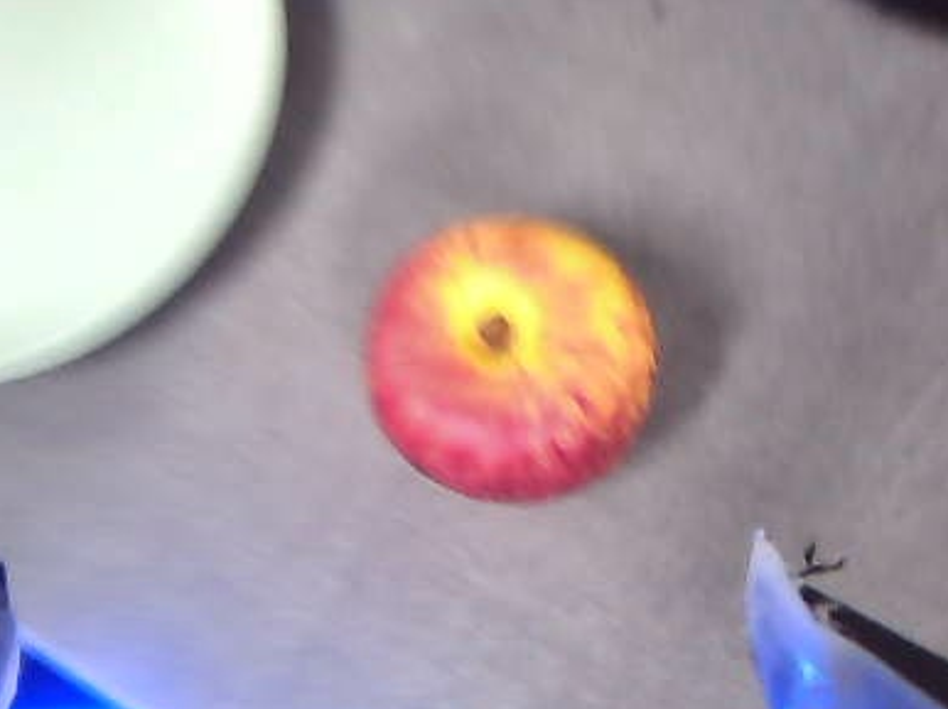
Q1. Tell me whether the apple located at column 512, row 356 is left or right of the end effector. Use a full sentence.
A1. To grasp the apple located at column 512, row 356, the jaws have to slide right.

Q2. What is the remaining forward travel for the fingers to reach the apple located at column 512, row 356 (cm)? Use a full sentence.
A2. For the fingertips to be even with the apple located at column 512, row 356, the arm must advance 13.8 cm.

